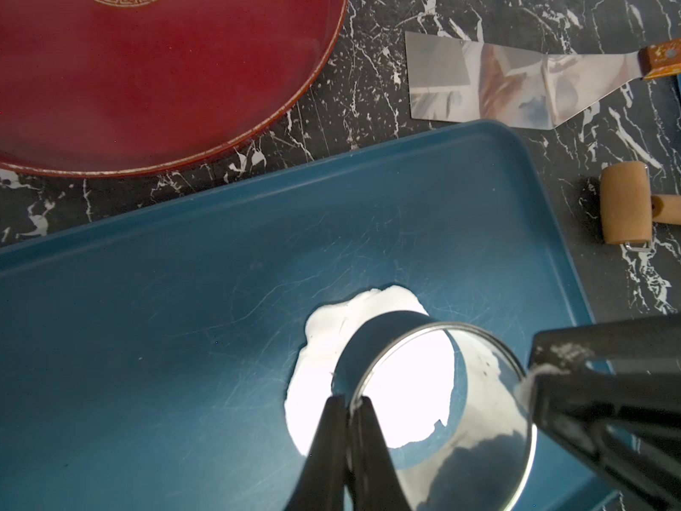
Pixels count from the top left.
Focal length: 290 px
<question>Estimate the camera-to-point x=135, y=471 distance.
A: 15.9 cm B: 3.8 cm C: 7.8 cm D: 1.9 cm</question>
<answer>A</answer>
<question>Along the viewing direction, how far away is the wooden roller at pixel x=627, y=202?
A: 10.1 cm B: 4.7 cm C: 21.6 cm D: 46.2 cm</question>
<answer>C</answer>
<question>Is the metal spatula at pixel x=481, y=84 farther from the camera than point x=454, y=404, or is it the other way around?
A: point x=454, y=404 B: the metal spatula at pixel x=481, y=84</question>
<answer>B</answer>
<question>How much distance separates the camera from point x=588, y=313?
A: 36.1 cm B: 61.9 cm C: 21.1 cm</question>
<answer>C</answer>
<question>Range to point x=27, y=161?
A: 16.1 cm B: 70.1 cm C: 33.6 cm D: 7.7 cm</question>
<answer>A</answer>
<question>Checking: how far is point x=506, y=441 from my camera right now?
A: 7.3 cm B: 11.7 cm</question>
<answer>B</answer>
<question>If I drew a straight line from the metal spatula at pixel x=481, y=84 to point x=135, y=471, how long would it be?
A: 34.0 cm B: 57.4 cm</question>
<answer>A</answer>
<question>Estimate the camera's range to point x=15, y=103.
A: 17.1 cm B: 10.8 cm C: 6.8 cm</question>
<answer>A</answer>
